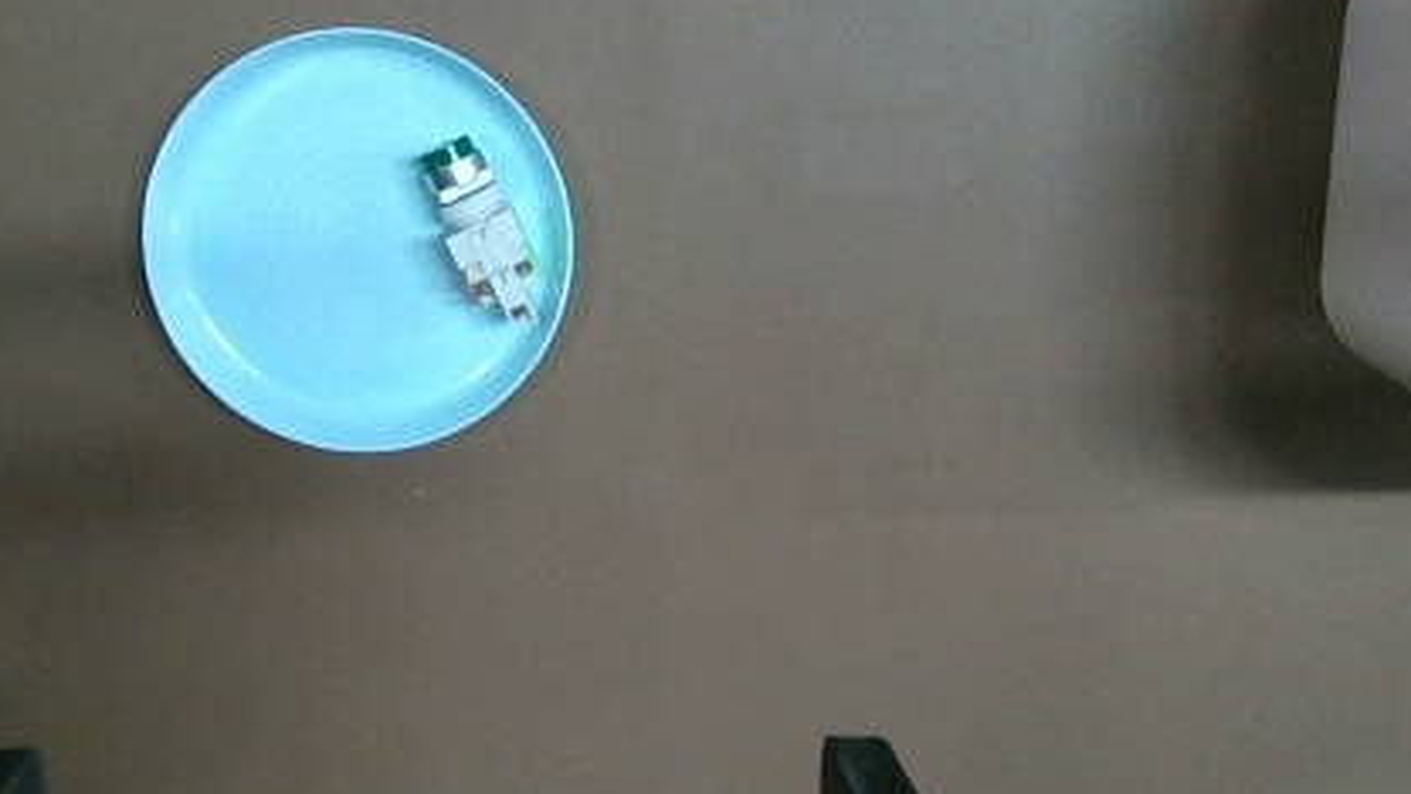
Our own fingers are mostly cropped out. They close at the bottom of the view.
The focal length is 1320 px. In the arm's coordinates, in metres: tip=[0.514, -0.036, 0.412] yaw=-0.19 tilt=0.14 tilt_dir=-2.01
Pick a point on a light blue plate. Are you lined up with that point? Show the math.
Light blue plate: pixel (303, 279)
Spot straight below the gripper: (531, 211)
Offset right in the picture ≈ -0.101 m
Offset up in the picture ≈ -0.031 m
Picture right, in the arm's axes = (cos(yaw), sin(yaw)) = (cos(-0.19), sin(-0.19)) = (0.982, -0.189)
Picture up, in the arm's axes = (-sin(yaw), cos(yaw)) = (0.189, 0.982)
Move = offset right × picture right + offset up × picture up = -0.101 × (0.982, -0.189) + (-0.031) × (0.189, 0.982) = (-0.105, -0.011) m
Goal = tip + move = (0.514, -0.036) + (-0.105, -0.011) = (0.409, -0.047) m
Length of the move = √((-0.105)² + (-0.011)²) = 0.106 m
Lined up (within 0.02 m)? 0.106 ≥ 0.02, so no
